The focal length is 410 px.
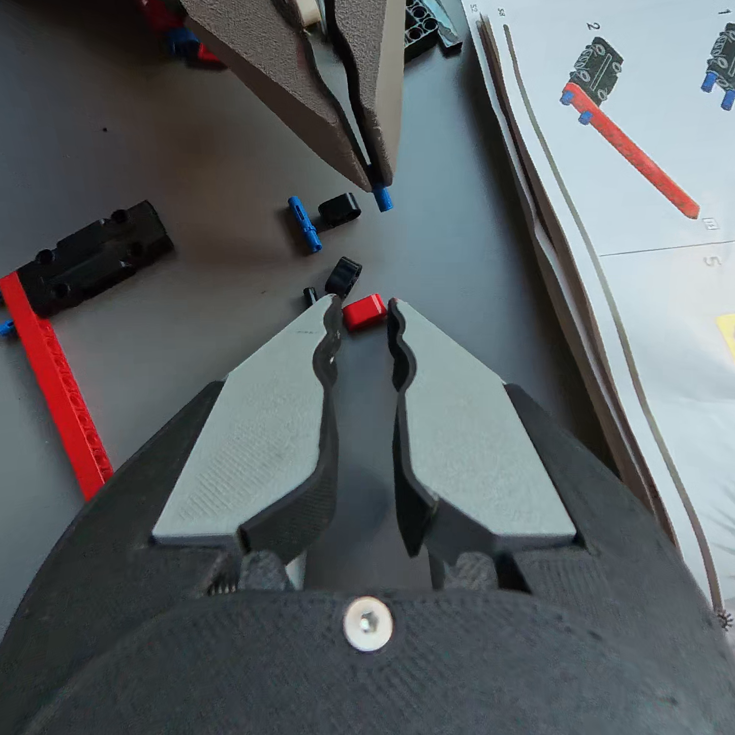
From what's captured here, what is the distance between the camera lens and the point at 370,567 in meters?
0.141

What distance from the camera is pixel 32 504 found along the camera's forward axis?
0.149 metres

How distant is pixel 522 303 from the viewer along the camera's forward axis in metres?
0.152

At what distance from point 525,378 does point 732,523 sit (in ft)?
0.213

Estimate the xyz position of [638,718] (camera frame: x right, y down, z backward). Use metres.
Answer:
(0.028, 0.036, -0.045)

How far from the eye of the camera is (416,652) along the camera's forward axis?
0.163 feet

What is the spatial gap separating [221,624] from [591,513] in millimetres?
58

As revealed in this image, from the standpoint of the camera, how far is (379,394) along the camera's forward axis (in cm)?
15.0

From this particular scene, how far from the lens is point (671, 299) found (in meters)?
0.125

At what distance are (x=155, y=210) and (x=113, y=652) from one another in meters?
0.163

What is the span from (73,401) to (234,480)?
116 millimetres

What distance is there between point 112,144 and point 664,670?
0.762 ft

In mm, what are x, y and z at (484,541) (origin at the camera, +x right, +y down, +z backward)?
(18, 26, -65)

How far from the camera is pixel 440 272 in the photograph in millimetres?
156

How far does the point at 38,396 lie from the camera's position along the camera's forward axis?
0.155 meters

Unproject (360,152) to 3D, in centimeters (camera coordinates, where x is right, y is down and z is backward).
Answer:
(-0.2, -6.6, -12.0)

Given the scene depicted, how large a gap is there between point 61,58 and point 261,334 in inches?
6.58

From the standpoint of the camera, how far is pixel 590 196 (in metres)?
0.134
